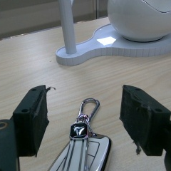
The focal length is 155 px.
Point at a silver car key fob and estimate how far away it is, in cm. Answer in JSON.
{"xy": [82, 142], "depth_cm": 12.6}
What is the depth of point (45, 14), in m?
1.453
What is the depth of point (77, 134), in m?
0.133
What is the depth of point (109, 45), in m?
0.286
